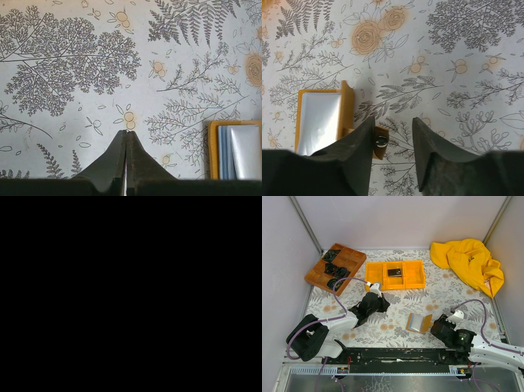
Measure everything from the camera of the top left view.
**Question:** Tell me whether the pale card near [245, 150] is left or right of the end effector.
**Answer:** Right.

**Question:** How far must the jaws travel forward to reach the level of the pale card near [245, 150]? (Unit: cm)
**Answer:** ~5.0 cm.

